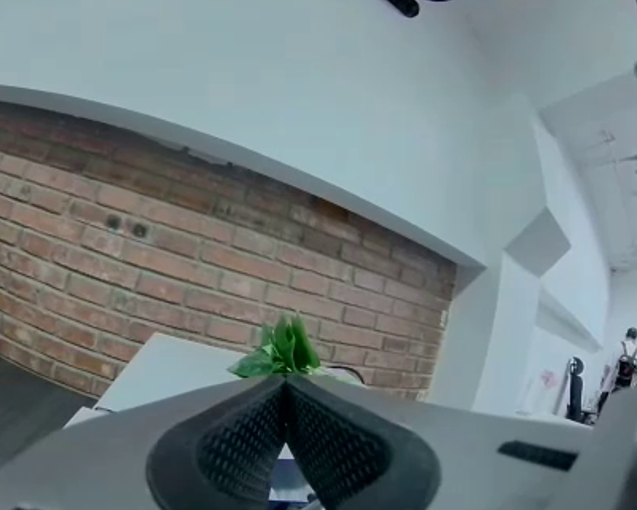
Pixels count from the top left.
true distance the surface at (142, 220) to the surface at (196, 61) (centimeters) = 40
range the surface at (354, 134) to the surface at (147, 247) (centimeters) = 58
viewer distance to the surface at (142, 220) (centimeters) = 47
